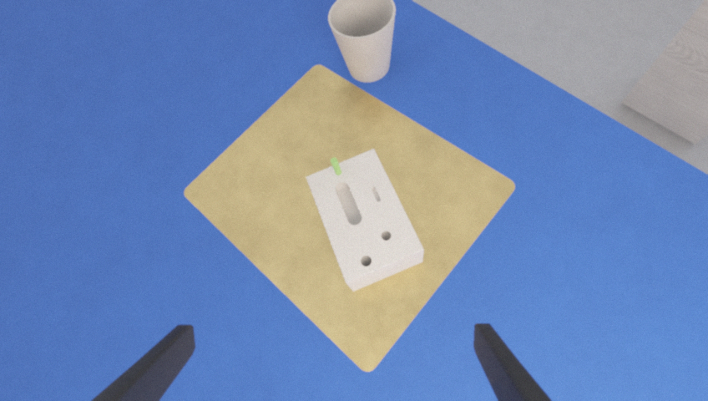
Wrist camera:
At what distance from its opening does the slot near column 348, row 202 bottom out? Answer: 0.6in
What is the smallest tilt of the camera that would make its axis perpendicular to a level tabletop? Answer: 25 degrees
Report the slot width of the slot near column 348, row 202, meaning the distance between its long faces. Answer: 0.6in
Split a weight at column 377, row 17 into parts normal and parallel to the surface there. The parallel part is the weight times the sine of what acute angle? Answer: 82 degrees
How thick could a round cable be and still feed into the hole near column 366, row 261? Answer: 0.5in
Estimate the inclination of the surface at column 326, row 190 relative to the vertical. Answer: 90 degrees
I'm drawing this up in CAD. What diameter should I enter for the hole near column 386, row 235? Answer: 0.4in
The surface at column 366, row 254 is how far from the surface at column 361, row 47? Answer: 10.8in
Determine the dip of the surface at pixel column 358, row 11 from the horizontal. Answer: 82 degrees
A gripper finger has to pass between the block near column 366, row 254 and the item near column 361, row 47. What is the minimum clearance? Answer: 5.6in
